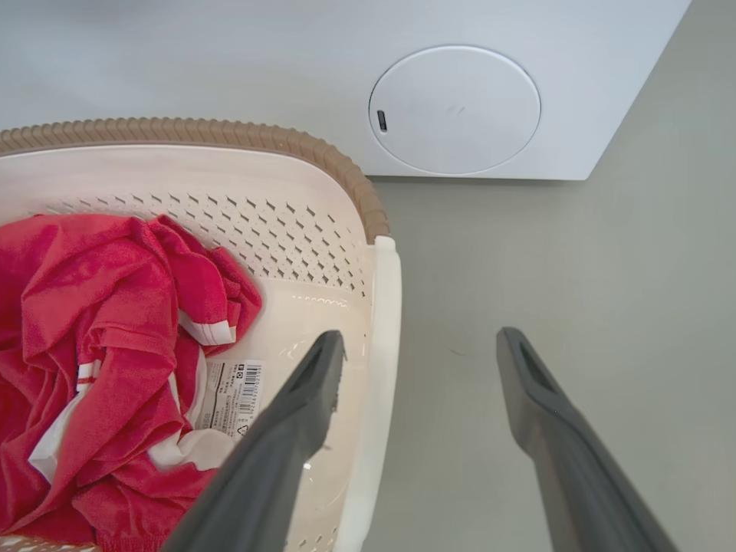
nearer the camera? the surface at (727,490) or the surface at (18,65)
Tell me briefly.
The surface at (727,490) is in front.
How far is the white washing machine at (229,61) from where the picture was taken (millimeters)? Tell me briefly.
271 millimeters or so.
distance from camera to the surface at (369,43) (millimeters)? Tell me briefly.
It's 247 millimeters away.
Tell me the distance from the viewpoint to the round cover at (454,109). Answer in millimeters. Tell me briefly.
Roughly 278 millimeters.
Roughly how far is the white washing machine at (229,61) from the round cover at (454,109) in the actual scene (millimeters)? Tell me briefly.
My estimate is 155 millimeters.
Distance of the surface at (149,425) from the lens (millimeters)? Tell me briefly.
It's roughly 228 millimeters from the lens.
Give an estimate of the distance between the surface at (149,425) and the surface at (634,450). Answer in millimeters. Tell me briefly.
I'd say 321 millimeters.
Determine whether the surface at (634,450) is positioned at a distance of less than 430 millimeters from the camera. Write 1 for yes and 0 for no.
1
